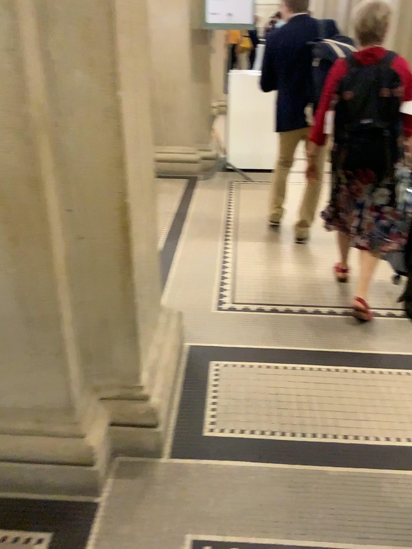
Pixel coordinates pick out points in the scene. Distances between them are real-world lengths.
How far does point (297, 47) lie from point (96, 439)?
264 centimetres

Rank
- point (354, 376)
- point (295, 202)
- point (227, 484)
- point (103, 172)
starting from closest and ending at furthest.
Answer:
point (103, 172) < point (227, 484) < point (354, 376) < point (295, 202)

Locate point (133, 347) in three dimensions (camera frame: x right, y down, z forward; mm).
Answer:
(-257, 261, 1780)

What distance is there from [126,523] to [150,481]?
18 centimetres

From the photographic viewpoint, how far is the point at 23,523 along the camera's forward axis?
1640mm

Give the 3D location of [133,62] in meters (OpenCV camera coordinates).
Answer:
(-0.23, -0.68, 1.60)

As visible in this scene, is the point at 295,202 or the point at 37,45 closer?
the point at 37,45

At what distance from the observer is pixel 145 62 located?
171cm

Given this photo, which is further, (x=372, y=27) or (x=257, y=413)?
(x=372, y=27)

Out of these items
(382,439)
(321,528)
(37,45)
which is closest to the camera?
(37,45)

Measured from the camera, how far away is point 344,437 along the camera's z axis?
197 centimetres

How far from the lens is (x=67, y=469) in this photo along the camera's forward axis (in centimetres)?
169

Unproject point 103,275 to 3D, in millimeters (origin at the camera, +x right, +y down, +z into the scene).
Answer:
(-339, 3, 1652)

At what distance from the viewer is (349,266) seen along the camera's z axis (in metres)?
3.27

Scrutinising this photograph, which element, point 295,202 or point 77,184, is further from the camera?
point 295,202

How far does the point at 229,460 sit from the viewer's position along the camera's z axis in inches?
73.5

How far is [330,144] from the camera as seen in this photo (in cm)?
249

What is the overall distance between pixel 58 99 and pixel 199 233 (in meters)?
2.50

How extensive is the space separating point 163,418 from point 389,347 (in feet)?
3.95

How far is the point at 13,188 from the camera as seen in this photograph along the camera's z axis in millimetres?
1335

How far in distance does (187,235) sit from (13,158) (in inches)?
101

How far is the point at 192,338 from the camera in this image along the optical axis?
2581 millimetres

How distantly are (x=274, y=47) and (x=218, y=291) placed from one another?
1671mm
